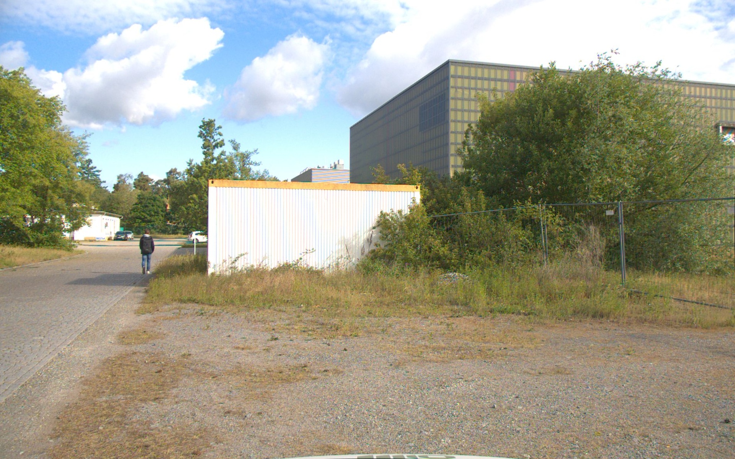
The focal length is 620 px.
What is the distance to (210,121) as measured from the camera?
70588 millimetres

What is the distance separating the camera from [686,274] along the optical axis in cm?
1745

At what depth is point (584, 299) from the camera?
38.7 ft

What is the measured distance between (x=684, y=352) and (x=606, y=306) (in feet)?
11.3

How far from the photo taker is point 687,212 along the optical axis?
674 inches

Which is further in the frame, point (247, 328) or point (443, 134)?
point (443, 134)

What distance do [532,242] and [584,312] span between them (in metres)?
6.42

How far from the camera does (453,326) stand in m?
9.61

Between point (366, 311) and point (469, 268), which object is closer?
point (366, 311)

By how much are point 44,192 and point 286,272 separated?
97.5 ft

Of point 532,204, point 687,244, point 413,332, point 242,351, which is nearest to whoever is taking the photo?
point 242,351

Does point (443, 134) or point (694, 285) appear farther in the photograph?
point (443, 134)

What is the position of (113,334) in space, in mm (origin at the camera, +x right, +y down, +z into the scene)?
(-3866, 1539, 9175)

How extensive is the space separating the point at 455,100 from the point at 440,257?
18.0 meters

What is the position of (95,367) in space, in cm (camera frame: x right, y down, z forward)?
(-308, 150, 683)

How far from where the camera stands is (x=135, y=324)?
33.2 ft

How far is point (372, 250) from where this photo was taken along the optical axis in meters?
17.9

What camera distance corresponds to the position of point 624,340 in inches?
330

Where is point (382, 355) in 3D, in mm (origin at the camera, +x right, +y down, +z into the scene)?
(108, 1494, 7451)

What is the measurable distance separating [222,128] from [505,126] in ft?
183

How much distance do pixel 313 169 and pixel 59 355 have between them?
223ft

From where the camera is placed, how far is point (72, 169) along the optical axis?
40617mm

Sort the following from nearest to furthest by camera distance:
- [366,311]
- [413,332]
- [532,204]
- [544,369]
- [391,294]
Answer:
[544,369] → [413,332] → [366,311] → [391,294] → [532,204]
